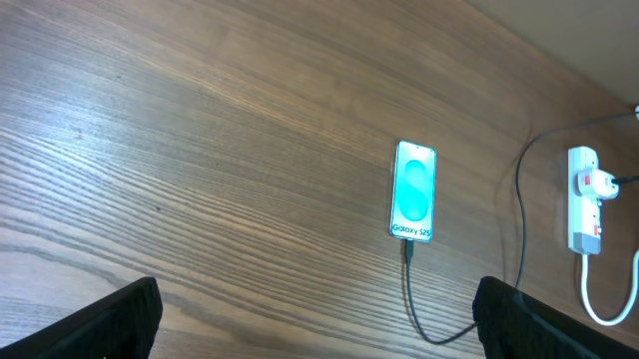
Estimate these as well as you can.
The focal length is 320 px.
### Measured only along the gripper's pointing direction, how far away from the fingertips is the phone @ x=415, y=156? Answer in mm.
389mm.

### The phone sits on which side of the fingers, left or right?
Right.

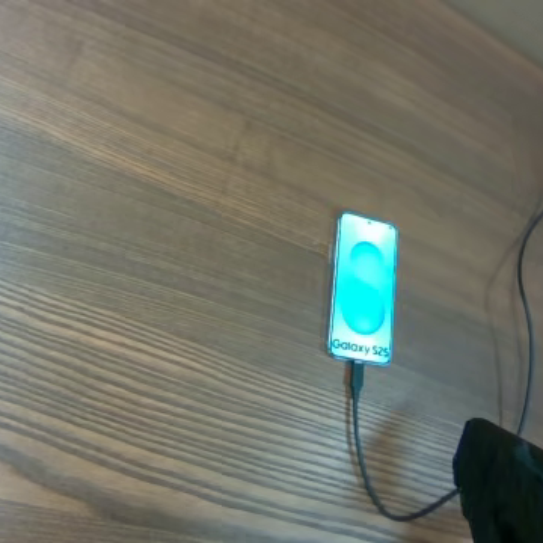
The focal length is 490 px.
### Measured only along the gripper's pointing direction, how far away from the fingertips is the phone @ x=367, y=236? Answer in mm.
389mm.

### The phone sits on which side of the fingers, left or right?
Right.

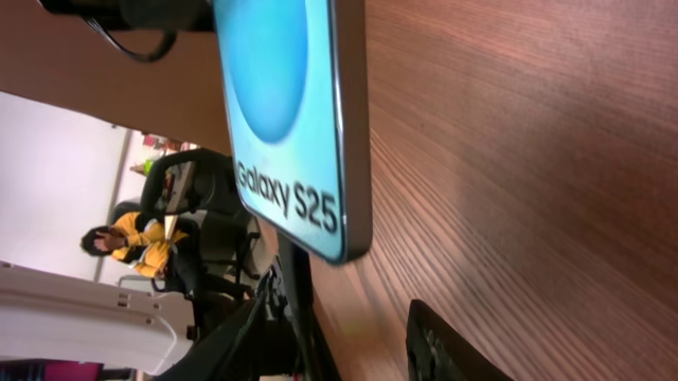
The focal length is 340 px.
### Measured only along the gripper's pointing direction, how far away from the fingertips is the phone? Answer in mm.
10mm.

